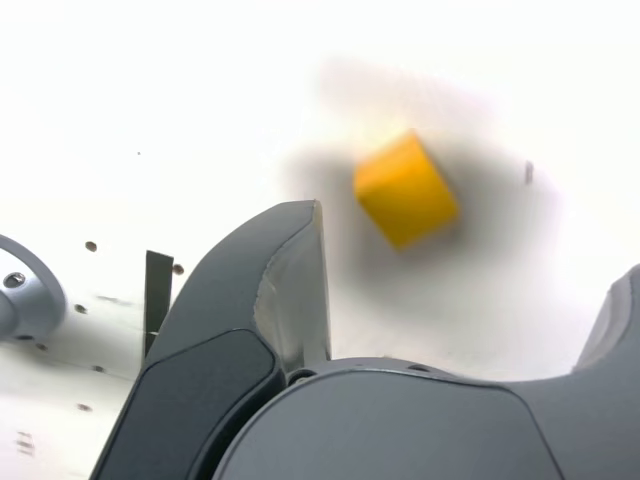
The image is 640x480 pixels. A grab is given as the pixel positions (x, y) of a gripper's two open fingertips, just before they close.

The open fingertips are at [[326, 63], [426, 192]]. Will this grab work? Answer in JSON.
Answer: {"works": false, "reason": "finger_hits_object"}

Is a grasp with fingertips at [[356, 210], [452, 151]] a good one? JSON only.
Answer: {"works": true}

